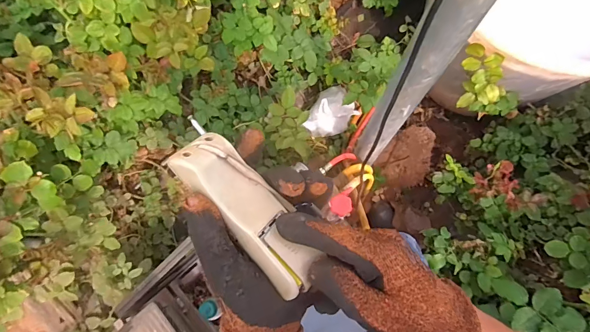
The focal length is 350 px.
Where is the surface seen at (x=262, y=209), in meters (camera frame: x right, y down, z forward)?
(-0.023, 0.032, 0.256)

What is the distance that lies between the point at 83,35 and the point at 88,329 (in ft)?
2.74

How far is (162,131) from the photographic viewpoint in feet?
3.71

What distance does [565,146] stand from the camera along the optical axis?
1.22 m

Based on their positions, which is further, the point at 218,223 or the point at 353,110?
the point at 353,110

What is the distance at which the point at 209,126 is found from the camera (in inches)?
44.17

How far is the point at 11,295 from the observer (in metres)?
0.82

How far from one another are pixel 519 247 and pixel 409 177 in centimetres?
43.4

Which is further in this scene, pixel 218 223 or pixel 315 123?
pixel 315 123

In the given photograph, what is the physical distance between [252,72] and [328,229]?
3.629 feet

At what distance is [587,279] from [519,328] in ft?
1.15

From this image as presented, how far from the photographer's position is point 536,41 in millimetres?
1268

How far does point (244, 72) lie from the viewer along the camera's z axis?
1271 millimetres

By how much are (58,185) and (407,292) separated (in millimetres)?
811

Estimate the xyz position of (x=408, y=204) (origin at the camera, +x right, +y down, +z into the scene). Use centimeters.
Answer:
(43.8, 14.8, 136.7)

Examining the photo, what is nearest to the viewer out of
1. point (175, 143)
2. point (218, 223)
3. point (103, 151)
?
point (218, 223)

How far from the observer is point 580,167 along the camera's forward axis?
1.16m

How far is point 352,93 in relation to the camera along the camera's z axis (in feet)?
3.32

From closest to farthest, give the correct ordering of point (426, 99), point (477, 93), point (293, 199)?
point (293, 199), point (477, 93), point (426, 99)

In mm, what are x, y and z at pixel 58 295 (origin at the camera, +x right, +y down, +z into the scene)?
(-769, 422, 1155)

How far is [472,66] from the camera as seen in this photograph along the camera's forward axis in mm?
1007

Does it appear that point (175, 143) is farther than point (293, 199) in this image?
Yes

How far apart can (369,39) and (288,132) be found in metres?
0.63
